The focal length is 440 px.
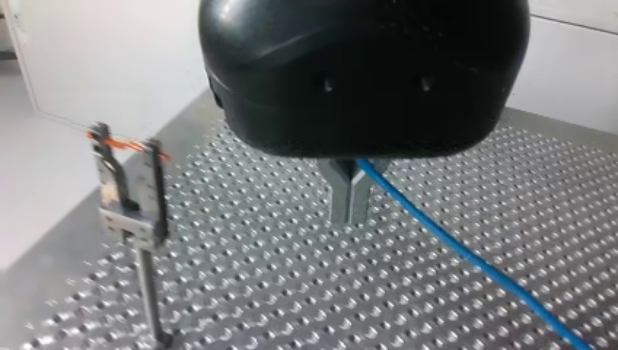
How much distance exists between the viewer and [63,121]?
5.303ft

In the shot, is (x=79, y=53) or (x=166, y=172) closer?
(x=166, y=172)

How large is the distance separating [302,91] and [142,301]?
0.975 ft

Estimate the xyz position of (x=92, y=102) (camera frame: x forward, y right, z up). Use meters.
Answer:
(1.522, -0.757, 0.294)

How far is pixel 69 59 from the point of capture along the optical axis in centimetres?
142.8

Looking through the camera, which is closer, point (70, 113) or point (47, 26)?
point (47, 26)

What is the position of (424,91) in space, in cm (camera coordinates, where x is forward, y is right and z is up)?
(8.3, 2.1, 1.8)

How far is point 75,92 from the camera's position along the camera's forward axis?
59.52 inches

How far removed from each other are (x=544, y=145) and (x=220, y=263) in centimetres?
46.1

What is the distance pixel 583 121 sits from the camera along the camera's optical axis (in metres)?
1.069

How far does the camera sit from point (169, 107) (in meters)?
1.447

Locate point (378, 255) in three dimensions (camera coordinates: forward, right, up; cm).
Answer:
(39.8, 5.8, -6.0)

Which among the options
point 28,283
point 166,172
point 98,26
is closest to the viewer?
point 28,283

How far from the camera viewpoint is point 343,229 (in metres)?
0.421

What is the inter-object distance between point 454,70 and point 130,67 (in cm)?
148.0

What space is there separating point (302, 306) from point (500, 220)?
9.40 inches

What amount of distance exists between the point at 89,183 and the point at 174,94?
1.290 ft

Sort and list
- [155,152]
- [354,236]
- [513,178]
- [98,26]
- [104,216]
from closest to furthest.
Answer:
[155,152] < [104,216] < [354,236] < [513,178] < [98,26]

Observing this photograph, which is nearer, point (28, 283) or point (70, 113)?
point (28, 283)

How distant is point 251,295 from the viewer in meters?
0.348

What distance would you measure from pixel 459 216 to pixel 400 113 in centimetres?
39.6

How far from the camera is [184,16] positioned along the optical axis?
122.7 cm

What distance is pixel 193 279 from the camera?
353 mm
